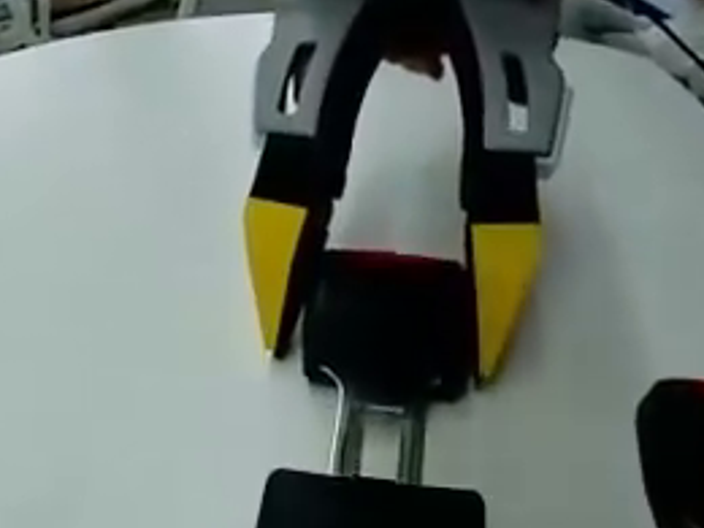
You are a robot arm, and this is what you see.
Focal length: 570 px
- distance camera the spot at pixel (526,12)
- Approx. 17.5 cm
- What's the camera depth reading for the spot at pixel (199,396)?
- Approx. 17.5 cm
- Camera-to-spot at pixel (269,518) range?
- Approx. 10.9 cm
- Give me the range from the camera to the spot at pixel (548,204).
- Approx. 27.7 cm
- Say the depth of the spot at pixel (699,261).
- Approx. 25.2 cm
- Determine whether the spot at pixel (312,331) is located at a distance greater than 9 cm from the camera. (Y/N)
- Y
- What depth does the camera see the spot at pixel (106,337) at?
- Approx. 19.8 cm
- Q: distance between the spot at pixel (526,12) and the spot at pixel (699,261)?
- Approx. 15.7 cm
